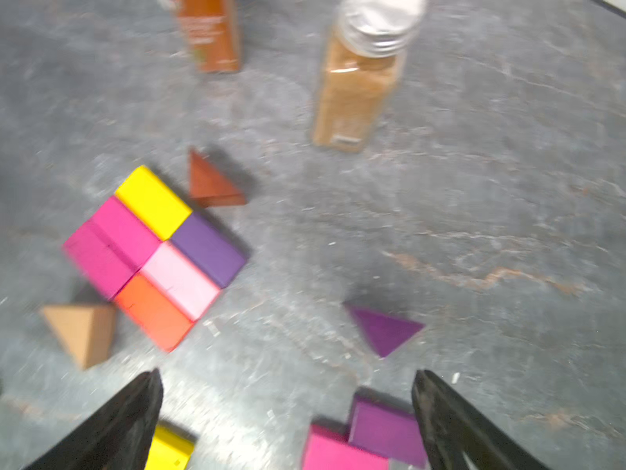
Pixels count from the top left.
how far away is the purple wedge @ column 385, row 329 from the camera in this shot
Roughly is fine.
Answer:
20 cm
Compute the norm of the vector from point column 97, row 327 to point column 449, row 24. Roughly is fine.
Answer:
41 cm
What's the camera's distance to point column 78, row 319? Roughly is fine.
Answer:
18 cm
How distant is point column 330, row 433 from the purple wedge @ column 385, row 329? Roughly is fine.
Answer:
9 cm
How far from point column 78, row 319 is point column 161, row 208? Roughly is fine.
Answer:
10 cm
I want to know how far point column 161, row 208 is from the camera. Roughly is fine.
Answer:
21 cm
what depth is point column 330, row 433 at
Roughly is fine.
Answer:
21 cm
